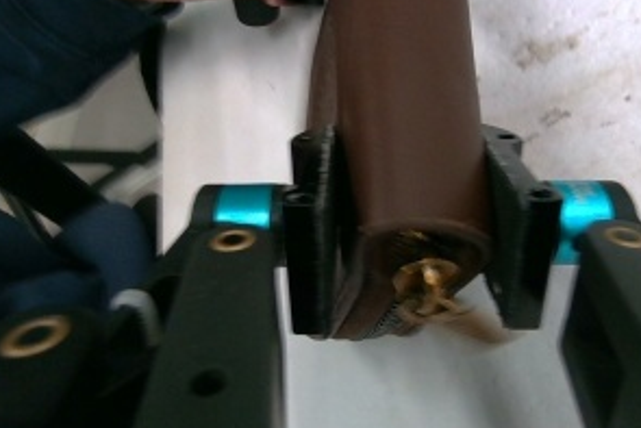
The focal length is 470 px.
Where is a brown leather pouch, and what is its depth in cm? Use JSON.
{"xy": [392, 79], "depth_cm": 10.3}
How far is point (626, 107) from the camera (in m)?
0.138
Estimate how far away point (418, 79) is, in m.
0.103
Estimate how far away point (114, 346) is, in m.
0.062
